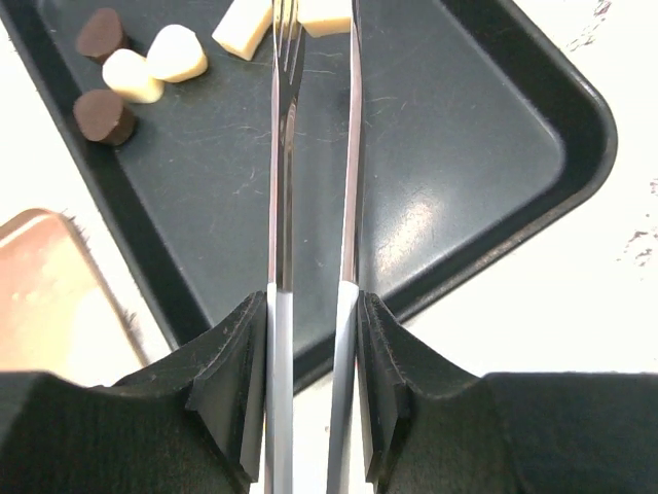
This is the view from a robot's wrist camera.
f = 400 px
(1) Report the depth value at the black tray at column 452, row 155. (Unit: inches) No need to be exact.
Solution: 9
(2) Quick check: how far is the black tray at column 452, row 155 from the point at column 367, row 395 (inches)? No need to be exact.
Solution: 6
(3) What's the camera depth reading for the point at column 72, row 320 (inches)? No need to be exact.
Solution: 9
(4) Please compute the straight-line distance between the point at column 263, row 353 and the point at column 37, row 20. (Unit: inches) No need to be exact.
Solution: 12
